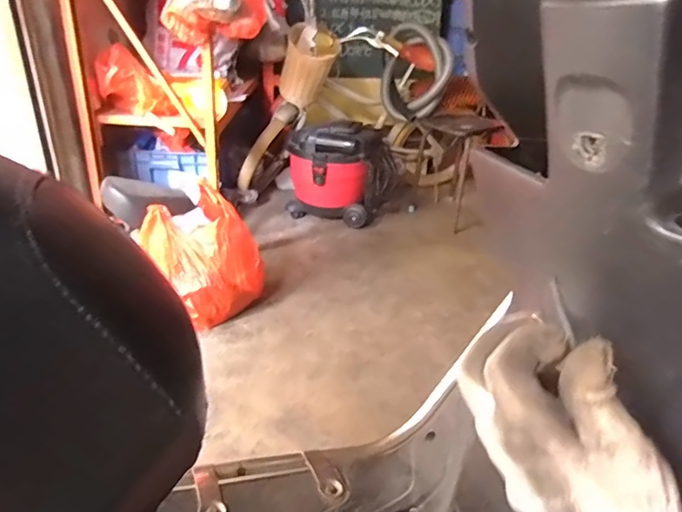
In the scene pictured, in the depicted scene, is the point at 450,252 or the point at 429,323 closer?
the point at 429,323

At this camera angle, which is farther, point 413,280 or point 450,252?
point 450,252

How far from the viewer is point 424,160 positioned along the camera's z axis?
240.8 centimetres

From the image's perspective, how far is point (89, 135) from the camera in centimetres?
154.9

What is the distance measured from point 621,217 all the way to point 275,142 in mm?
1967

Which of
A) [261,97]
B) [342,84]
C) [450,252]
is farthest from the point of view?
[261,97]

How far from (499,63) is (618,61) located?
19.7cm

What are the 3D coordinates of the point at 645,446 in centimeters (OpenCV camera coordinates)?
(15.0, 9.4, 25.5)

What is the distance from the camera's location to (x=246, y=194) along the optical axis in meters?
2.15

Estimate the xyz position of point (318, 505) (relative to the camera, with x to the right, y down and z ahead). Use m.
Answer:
(-0.026, 0.288, 0.583)

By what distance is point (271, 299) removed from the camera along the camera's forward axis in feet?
5.01

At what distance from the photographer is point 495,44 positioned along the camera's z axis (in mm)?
452

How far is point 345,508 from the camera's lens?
1.918 ft

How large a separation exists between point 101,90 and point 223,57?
59.4cm

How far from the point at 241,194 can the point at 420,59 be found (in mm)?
924

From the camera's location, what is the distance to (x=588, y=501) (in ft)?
0.81

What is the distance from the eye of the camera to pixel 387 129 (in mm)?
2422

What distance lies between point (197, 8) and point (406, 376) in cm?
106.8

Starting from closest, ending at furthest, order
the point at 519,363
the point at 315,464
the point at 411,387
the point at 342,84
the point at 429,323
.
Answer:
the point at 519,363 < the point at 315,464 < the point at 411,387 < the point at 429,323 < the point at 342,84

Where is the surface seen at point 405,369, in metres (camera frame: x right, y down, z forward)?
(0.159, 0.280, 1.256)

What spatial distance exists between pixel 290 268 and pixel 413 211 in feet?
2.54

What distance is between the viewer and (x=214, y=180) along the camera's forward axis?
1659mm
